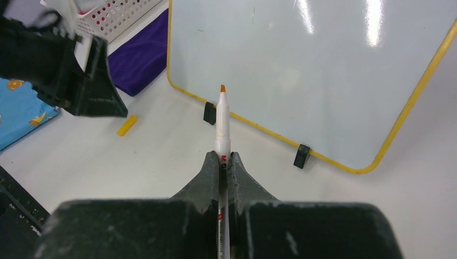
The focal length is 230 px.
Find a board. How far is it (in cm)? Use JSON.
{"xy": [324, 65], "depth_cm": 25.3}
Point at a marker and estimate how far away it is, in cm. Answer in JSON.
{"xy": [222, 111], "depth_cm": 14.1}
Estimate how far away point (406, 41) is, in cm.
20.5
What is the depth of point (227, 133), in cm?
14.2
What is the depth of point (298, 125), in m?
0.294
